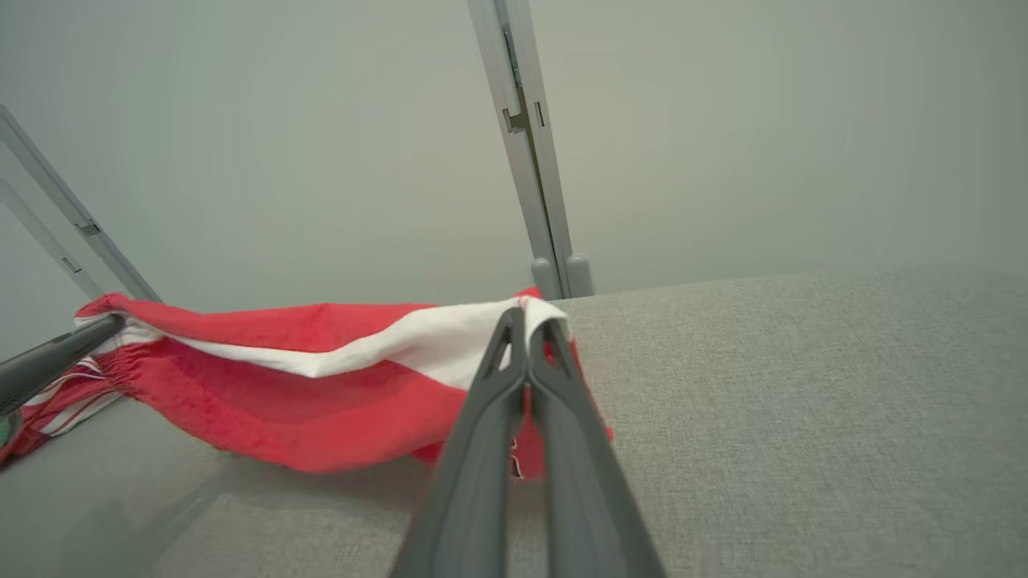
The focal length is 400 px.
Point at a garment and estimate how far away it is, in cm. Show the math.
Location: (319, 388)
Edge pixels: (323, 304), (324, 471)
Size in the image = sqrt((324 - 323)^2 + (471 - 304)^2) = 167 px
Physical size ≈ 8.8 cm
Distance = focal length * physical size / size in the image = 400 * 8.8 / 167 = 21.1 cm
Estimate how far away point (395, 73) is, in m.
0.59
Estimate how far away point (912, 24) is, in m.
0.44
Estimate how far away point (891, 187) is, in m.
0.54
